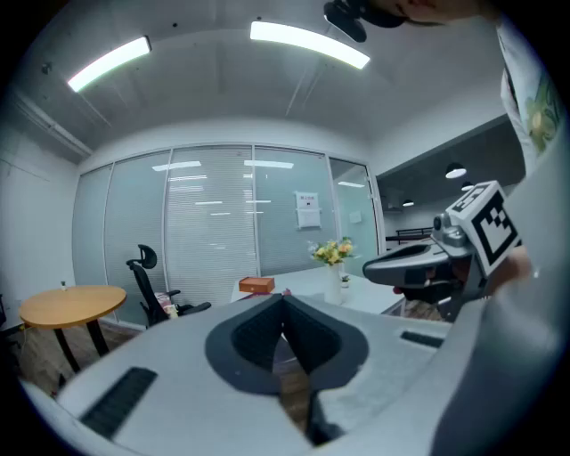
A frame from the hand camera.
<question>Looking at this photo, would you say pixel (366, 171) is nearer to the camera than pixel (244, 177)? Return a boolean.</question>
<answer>False</answer>
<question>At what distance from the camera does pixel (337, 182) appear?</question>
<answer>Roughly 2.01 m.</answer>
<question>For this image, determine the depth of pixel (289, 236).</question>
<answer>1.64 m.</answer>
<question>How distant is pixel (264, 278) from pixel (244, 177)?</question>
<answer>Around 1.21 m.</answer>
